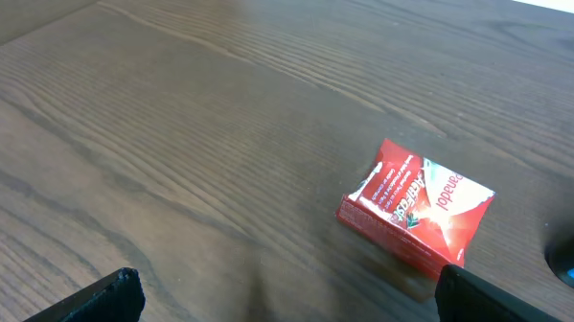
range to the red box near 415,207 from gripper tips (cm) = 13.9
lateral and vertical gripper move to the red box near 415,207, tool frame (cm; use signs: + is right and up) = 8.8, -3.7
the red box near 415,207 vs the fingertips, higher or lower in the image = higher
